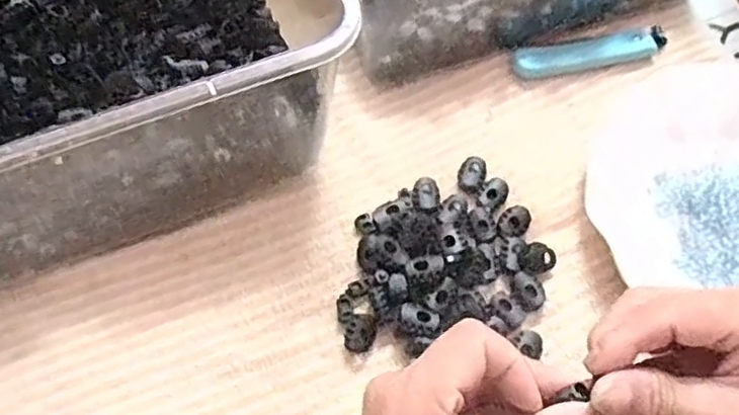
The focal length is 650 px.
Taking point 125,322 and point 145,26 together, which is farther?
point 145,26

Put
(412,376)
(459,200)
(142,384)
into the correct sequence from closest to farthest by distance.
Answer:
(412,376) < (142,384) < (459,200)

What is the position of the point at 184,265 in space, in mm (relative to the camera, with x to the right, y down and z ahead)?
(-110, 35, 383)

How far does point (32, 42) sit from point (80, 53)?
0.028 metres

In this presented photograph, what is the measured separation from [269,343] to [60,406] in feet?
0.383

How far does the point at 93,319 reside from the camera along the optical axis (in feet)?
1.217

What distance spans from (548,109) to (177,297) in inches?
10.43

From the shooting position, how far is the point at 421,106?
43.4 centimetres

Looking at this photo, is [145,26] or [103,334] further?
[145,26]

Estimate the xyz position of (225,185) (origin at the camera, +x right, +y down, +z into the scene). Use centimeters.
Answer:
(-8.2, -1.2, 36.8)

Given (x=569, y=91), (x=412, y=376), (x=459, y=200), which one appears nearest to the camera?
(x=412, y=376)

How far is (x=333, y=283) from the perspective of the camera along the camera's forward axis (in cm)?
37.9

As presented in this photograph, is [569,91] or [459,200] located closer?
[459,200]

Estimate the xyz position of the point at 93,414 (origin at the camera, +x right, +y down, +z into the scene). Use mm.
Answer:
(-149, 112, 348)

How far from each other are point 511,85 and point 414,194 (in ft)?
0.366

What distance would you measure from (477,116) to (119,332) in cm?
26.0

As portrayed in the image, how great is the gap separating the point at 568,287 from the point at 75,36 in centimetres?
34.3

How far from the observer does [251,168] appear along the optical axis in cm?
36.8

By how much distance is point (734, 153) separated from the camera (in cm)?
40.9

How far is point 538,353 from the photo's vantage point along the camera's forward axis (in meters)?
0.355

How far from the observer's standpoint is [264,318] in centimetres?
37.1

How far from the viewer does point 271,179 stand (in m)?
0.386

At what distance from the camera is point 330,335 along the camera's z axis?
1.204 ft
